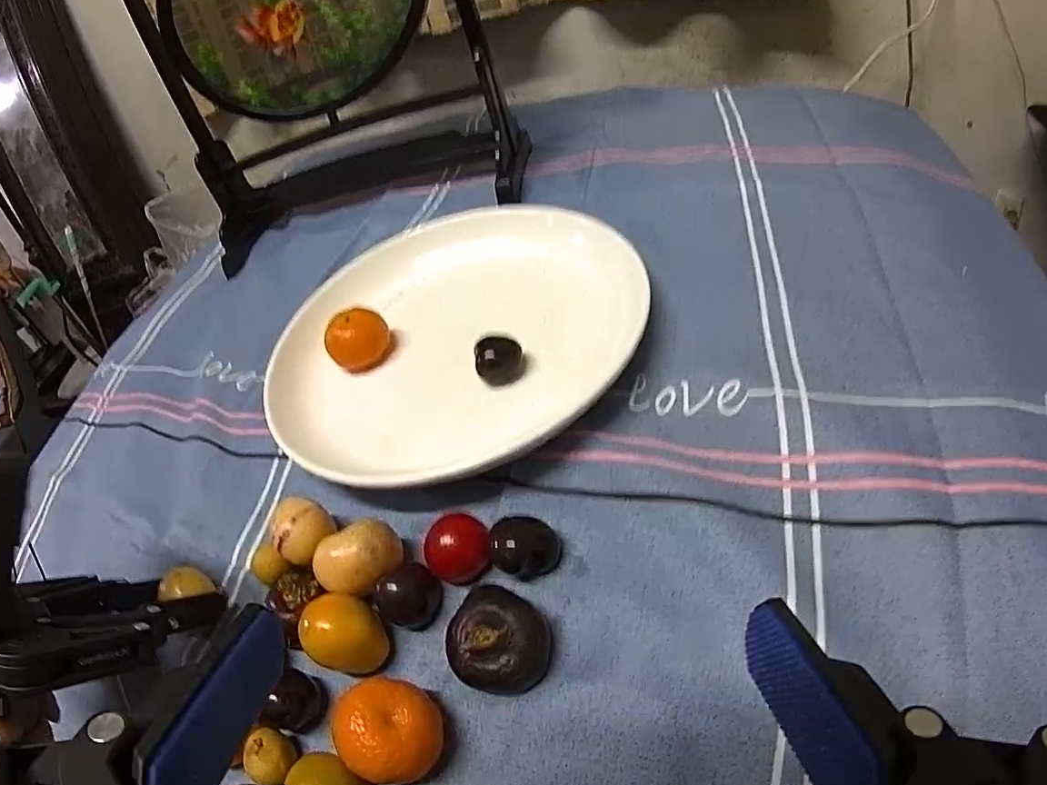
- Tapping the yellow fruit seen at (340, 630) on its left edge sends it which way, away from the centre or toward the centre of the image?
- toward the centre
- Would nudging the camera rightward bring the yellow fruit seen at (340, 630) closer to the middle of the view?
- no
